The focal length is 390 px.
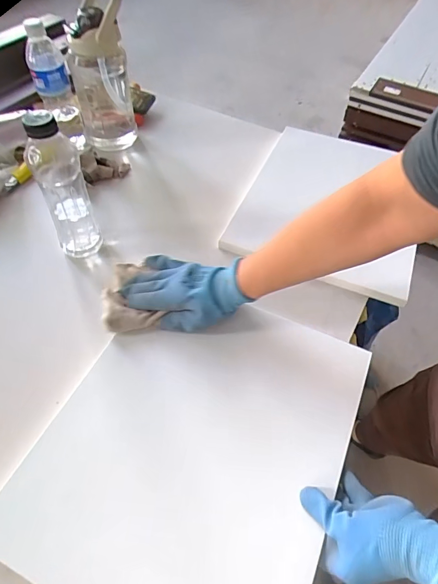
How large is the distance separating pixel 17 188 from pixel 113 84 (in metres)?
0.280

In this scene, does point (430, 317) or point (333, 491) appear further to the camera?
point (430, 317)

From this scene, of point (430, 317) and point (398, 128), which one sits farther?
point (398, 128)

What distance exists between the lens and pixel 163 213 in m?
0.708

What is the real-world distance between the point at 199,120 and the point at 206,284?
57.4cm

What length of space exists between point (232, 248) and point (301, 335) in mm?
198

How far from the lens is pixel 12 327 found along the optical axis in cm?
56.6

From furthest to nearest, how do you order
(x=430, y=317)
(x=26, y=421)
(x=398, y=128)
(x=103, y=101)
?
1. (x=398, y=128)
2. (x=430, y=317)
3. (x=103, y=101)
4. (x=26, y=421)

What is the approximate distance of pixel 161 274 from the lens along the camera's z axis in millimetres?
560

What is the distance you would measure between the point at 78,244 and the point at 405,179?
1.623 feet

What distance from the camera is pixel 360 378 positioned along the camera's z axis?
0.507 m

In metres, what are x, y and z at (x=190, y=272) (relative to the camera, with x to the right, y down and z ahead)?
(-0.040, -0.026, 0.532)

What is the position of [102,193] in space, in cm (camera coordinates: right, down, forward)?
(-22.1, -18.8, 74.2)

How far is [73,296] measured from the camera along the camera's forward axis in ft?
1.954

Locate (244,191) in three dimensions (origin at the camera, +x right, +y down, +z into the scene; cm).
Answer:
(5.0, -20.0, 77.2)

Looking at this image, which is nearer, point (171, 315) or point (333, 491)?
point (333, 491)

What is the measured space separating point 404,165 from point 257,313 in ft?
0.986

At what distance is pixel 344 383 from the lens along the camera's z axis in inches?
19.98

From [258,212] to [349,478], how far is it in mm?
445

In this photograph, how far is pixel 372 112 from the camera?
165.0 centimetres

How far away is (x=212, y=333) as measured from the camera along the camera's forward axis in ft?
1.780

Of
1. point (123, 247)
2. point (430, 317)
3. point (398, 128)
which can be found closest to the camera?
point (123, 247)

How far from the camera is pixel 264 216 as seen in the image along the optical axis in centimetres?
70.0
